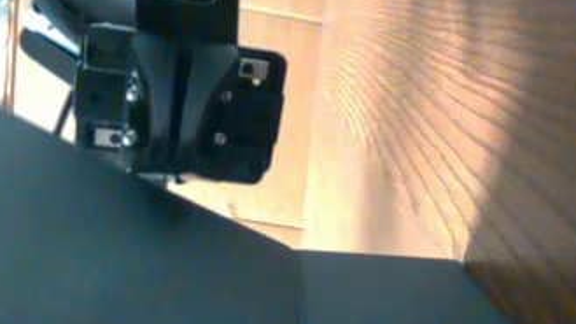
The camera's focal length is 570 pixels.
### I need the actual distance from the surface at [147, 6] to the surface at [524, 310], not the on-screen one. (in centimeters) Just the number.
20

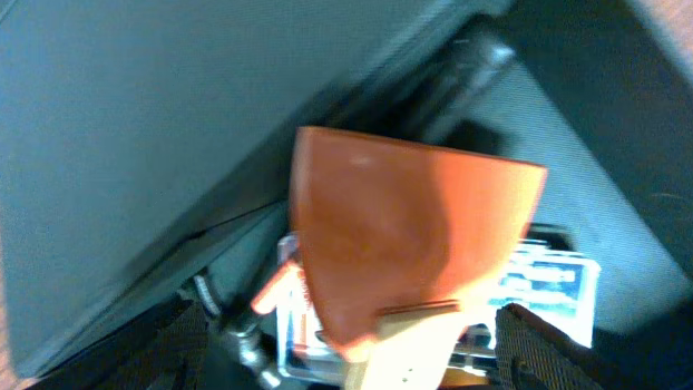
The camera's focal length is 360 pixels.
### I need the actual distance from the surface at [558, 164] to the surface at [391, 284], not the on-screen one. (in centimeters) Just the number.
9

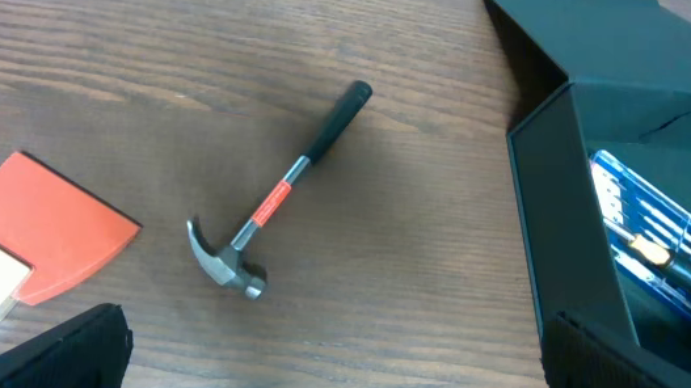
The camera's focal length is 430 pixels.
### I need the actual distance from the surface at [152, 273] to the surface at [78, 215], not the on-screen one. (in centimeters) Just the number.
6

